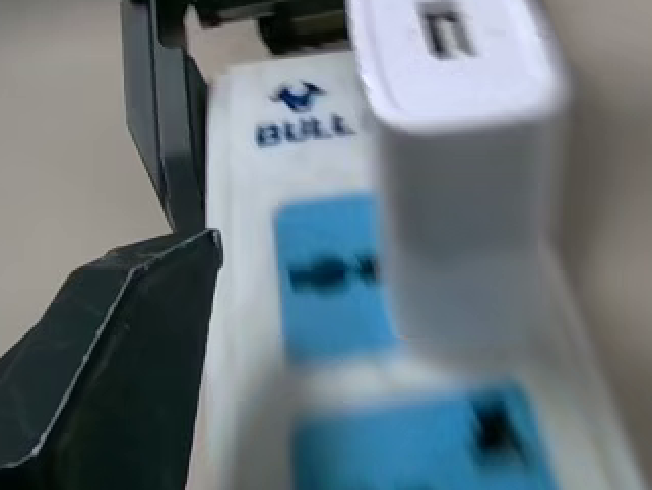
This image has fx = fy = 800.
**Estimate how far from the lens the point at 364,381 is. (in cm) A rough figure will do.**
It's 12 cm away.

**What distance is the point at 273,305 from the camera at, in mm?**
The point at 273,305 sits about 129 mm away.

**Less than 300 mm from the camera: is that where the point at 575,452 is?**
yes

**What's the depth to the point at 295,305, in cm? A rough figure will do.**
13 cm or so.

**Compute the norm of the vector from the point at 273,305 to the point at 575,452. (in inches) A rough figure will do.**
About 2 in apart.

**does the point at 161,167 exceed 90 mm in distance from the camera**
yes

